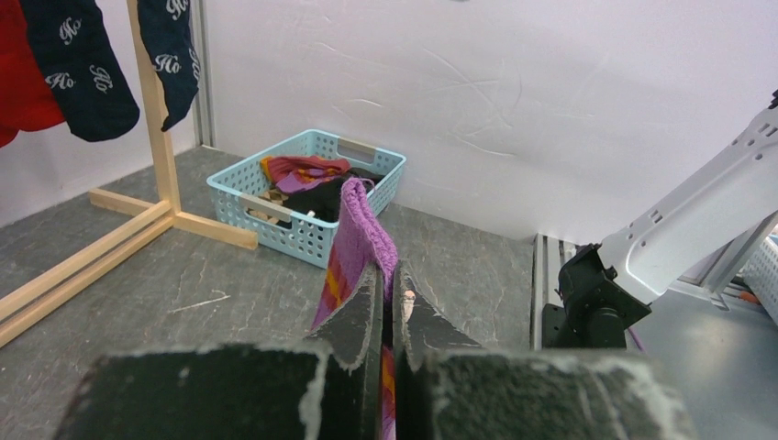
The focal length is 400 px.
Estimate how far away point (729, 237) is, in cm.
33.9
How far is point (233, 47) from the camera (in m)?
0.760
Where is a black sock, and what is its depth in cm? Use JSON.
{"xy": [76, 61], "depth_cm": 39.4}
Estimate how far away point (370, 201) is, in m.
0.625
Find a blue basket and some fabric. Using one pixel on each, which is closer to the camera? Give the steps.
Blue basket: pixel (312, 233), depth ≈ 53.5 cm
Fabric: pixel (295, 173), depth ≈ 69.7 cm
Comparison: 53.5 < 69.7
Closer to the camera: blue basket
